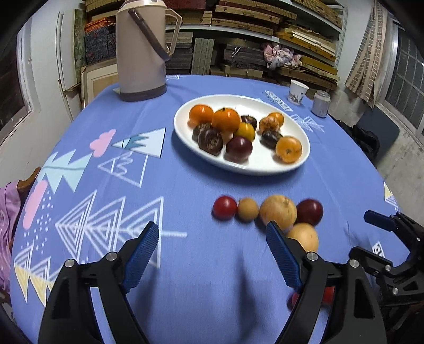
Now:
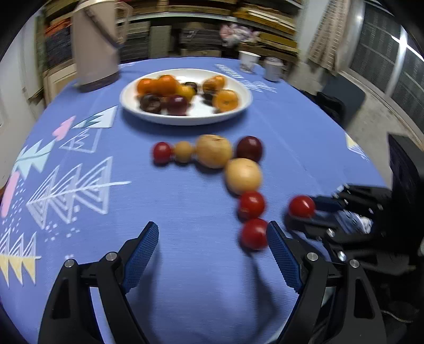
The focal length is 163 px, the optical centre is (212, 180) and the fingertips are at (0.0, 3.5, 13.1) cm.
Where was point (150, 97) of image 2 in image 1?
[210, 133]
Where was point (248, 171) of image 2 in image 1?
[310, 240]
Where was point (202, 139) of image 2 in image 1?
[270, 201]
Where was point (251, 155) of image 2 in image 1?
[311, 220]
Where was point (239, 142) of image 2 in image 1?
[301, 204]
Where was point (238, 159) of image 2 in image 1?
[300, 224]
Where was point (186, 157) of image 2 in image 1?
[251, 217]
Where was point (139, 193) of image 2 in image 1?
[197, 249]
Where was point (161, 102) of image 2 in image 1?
[220, 140]
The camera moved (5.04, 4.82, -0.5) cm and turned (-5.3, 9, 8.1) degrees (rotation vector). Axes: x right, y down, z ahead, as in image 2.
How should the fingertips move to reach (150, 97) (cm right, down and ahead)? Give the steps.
Same point in image 1: (210, 133)
Lens distortion: too large to triangulate
Depth ≈ 22.5 cm
Right of the camera ≈ -10.0 cm
Down from the camera ≈ -13.3 cm
From the fingertips = (right, down, depth) - fingertips = (-10.0, -13.3, 22.5) - (0.0, 3.5, 13.1) = (-10.0, -16.8, 9.4) cm
Between the fingers? no
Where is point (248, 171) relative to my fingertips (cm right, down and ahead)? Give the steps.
Same point in image 1: (310, 240)
Lens distortion: too large to triangulate
Depth ≈ 17.2 cm
Right of the camera = (x - centre x) × depth / focal length = (248 - 212) × 17.2 / 163 = 3.8 cm
Down from the camera = (y - centre y) × depth / focal length = (171 - 180) × 17.2 / 163 = -0.9 cm
From the fingertips = (right, down, depth) - fingertips = (3.8, -0.9, 17.2) - (0.0, 3.5, 13.1) = (3.8, -4.4, 4.1) cm
Between the fingers? no
